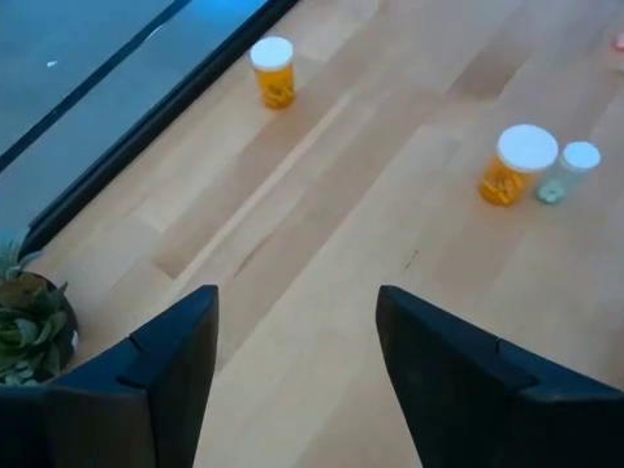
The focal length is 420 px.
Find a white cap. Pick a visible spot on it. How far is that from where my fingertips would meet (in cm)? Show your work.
Where the fingertips would meet: at (297, 311), depth: about 11.0 cm
White cap: at (528, 144), depth: about 34.7 cm
Ahead = object depth - fingertip depth = 34.7 - 11.0 = 23.7 cm
Right of the fingertips: about 21.5 cm
Down from the fingertips: about -9.6 cm
Straight-line distance = sqrt(ahead^2 + right^2 + down^2) = sqrt(23.7^2 + 21.5^2 + (-9.6)^2) = 33.4 cm
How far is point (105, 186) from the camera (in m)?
0.48
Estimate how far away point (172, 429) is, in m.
0.08
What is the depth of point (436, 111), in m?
0.46
